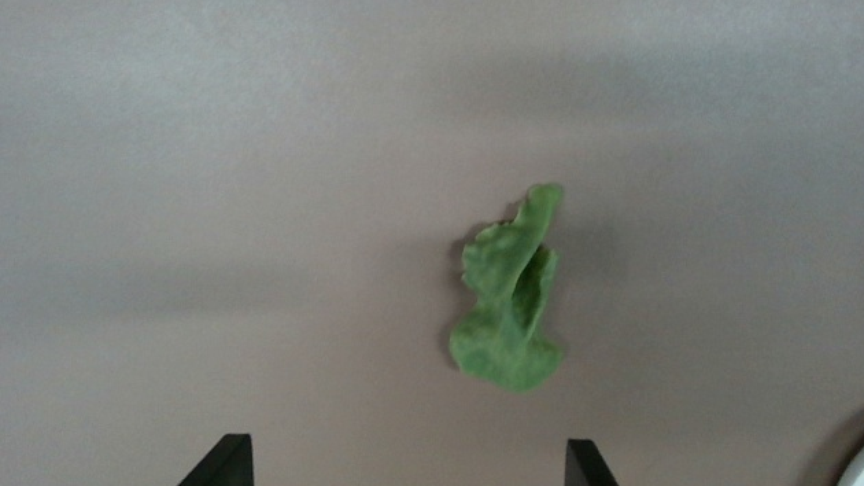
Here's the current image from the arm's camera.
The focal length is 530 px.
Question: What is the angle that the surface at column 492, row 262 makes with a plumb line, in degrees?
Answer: approx. 49°

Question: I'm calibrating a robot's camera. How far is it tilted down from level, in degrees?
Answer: approx. 73°

